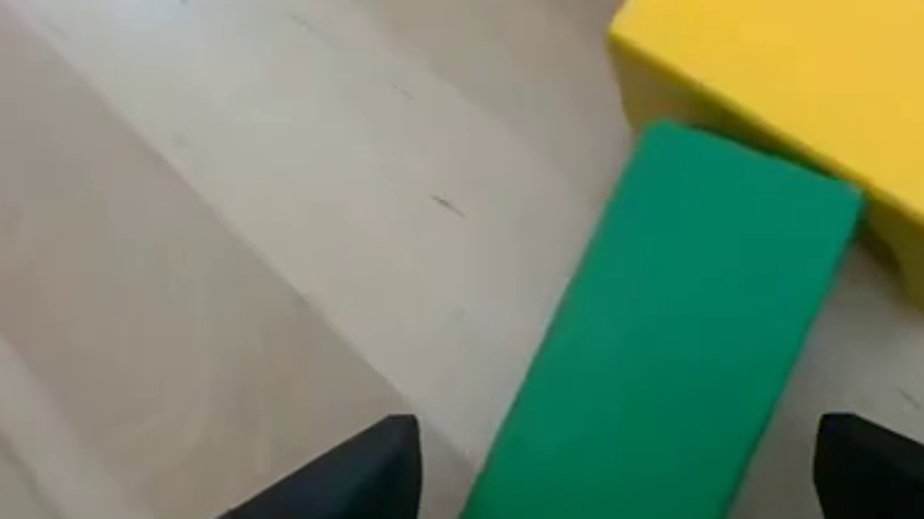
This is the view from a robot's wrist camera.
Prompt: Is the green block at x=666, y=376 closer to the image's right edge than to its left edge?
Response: Yes.

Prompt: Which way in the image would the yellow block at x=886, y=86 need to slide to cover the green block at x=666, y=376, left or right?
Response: Left.

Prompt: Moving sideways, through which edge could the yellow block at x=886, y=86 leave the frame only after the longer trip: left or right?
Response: Left.

